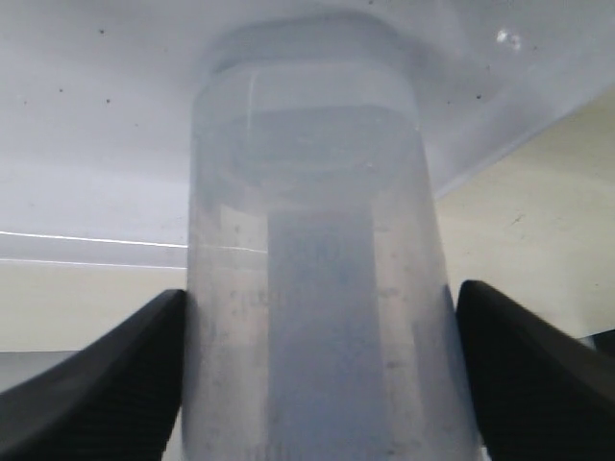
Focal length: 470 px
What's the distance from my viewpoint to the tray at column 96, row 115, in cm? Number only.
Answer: 14.9
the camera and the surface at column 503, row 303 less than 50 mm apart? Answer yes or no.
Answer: no
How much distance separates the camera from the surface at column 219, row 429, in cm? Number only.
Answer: 9.3
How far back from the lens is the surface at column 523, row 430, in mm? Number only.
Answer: 85
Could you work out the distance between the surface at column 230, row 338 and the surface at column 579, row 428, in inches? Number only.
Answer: 2.5
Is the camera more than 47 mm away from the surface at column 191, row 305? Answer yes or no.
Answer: yes
